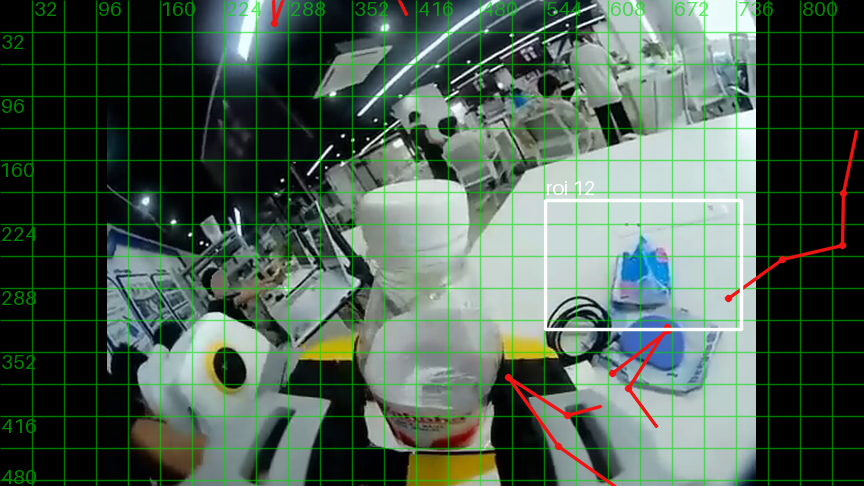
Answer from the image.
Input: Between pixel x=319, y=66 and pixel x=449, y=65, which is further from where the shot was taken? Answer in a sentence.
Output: Of pixel x=449, y=65 and pixel x=319, y=66, the more distant from the viewpoint is pixel x=449, y=65.
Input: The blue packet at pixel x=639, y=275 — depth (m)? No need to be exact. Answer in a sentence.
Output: The estimated depth of the blue packet at pixel x=639, y=275 from the camera is 0.3 m.
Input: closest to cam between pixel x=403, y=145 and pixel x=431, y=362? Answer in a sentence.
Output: Depth-wise, of pixel x=403, y=145 and pixel x=431, y=362, the nearer is pixel x=431, y=362.
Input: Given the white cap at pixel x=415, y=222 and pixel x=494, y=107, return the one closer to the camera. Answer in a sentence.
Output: The nearer to the camera, of the white cap at pixel x=415, y=222 and pixel x=494, y=107, is the white cap at pixel x=415, y=222.
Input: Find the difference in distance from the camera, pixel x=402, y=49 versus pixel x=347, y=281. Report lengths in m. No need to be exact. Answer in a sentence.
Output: Pixel x=402, y=49 sits deeper in the scene than pixel x=347, y=281, by 2.7 m.
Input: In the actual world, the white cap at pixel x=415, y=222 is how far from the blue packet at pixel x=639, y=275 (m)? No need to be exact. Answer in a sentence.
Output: As the crow flies, the white cap at pixel x=415, y=222 to the blue packet at pixel x=639, y=275 is 0.4 m.
